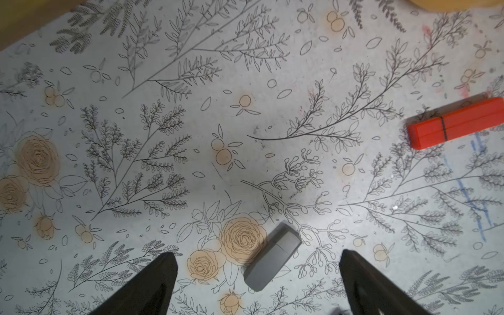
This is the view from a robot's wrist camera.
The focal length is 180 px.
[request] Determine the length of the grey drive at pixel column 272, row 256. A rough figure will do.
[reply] Approx. 6 cm.
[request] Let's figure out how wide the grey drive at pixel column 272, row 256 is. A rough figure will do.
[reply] Approx. 2 cm.
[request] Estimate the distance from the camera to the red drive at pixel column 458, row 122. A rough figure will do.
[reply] Approx. 11 cm.
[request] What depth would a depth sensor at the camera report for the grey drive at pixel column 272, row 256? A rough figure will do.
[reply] Approx. 14 cm.
